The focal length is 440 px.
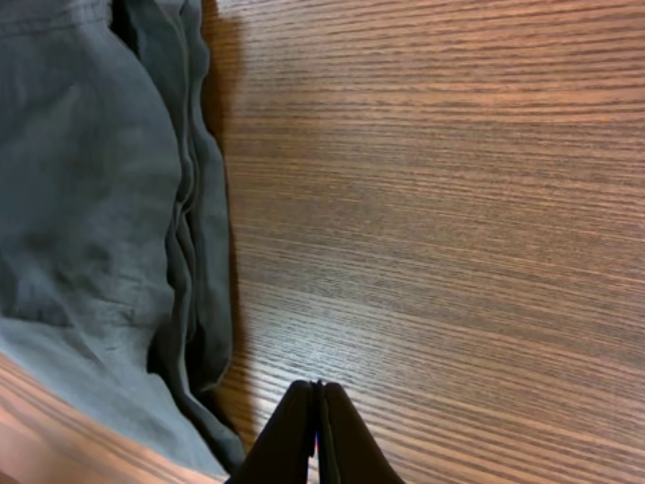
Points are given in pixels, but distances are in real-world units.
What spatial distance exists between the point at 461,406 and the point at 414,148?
113 millimetres

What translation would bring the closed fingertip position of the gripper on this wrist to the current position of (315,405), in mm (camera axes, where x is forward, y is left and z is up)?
(-4, 0, 1)

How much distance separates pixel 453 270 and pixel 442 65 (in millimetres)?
81

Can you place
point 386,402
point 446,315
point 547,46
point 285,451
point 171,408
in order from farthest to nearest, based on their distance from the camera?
point 171,408 > point 386,402 > point 446,315 > point 547,46 > point 285,451

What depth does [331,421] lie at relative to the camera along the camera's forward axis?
0.07 m

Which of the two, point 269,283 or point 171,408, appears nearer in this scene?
point 269,283

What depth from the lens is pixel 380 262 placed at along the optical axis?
0.636ft

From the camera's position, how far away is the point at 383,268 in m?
0.19

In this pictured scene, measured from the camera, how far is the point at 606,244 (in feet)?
0.50

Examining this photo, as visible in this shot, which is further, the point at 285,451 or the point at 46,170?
the point at 46,170

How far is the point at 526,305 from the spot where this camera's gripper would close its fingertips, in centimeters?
11.1

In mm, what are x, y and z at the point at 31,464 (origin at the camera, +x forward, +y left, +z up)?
(393, 268, -205)

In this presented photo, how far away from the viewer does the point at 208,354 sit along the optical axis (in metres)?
0.25

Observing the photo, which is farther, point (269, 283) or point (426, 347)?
point (269, 283)

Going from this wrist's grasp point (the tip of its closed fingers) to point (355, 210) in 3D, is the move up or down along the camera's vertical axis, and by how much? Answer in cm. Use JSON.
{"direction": "up", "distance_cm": 4.9}

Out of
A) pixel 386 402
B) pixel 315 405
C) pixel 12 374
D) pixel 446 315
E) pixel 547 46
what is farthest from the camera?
pixel 12 374

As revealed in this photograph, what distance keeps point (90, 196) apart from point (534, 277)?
23.6 cm

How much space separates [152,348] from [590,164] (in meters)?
0.24

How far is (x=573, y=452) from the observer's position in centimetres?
17.4

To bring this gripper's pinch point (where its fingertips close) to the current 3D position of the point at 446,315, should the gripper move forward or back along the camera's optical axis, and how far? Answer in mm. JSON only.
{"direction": "forward", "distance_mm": 90}

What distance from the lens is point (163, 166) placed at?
0.748ft

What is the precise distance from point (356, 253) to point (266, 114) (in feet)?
0.25

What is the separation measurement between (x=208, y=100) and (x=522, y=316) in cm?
17.4

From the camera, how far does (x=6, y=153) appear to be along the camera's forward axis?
0.27 m

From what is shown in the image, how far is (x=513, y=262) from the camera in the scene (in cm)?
16.9

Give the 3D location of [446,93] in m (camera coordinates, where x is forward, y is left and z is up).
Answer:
(0.166, -0.047, 0.057)

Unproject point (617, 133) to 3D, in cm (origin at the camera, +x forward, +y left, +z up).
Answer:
(14.5, -9.8, 3.6)
